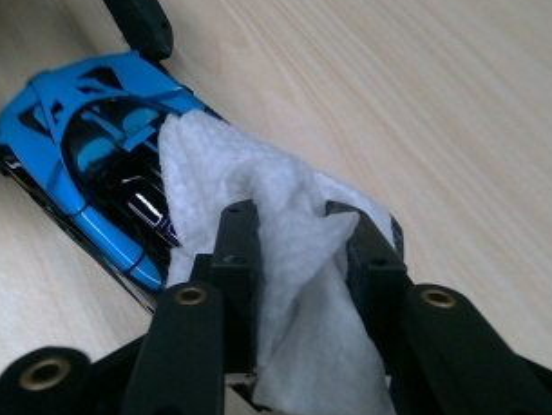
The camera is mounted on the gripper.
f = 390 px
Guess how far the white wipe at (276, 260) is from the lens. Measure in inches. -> 3.3 in
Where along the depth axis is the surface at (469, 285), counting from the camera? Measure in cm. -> 15.4 cm
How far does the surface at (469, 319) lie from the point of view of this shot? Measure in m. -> 0.064 m
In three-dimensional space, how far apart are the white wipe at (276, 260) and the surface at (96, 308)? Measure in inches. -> 2.9 in
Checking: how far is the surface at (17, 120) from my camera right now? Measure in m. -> 0.122 m
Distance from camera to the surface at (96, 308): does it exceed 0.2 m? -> No
